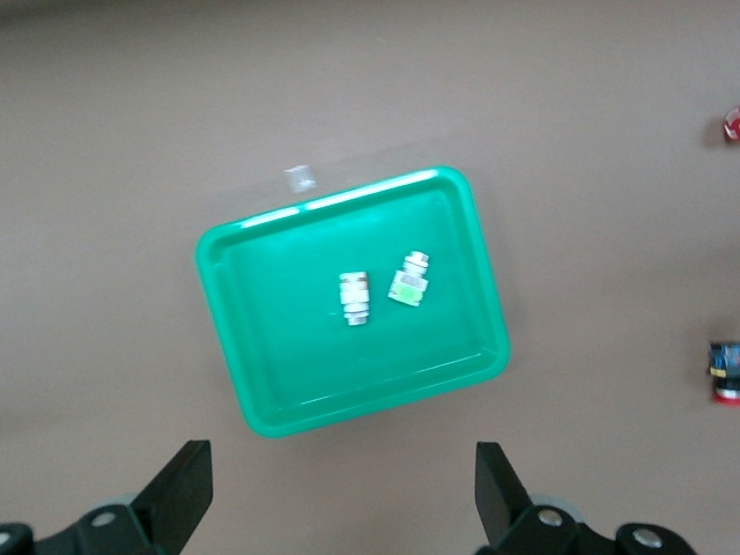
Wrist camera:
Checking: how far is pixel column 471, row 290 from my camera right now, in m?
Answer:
0.589 metres.
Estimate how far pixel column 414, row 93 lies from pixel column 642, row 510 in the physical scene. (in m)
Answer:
0.671 metres.
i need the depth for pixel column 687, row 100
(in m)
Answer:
0.587 metres.
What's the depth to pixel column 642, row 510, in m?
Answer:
0.643 metres.
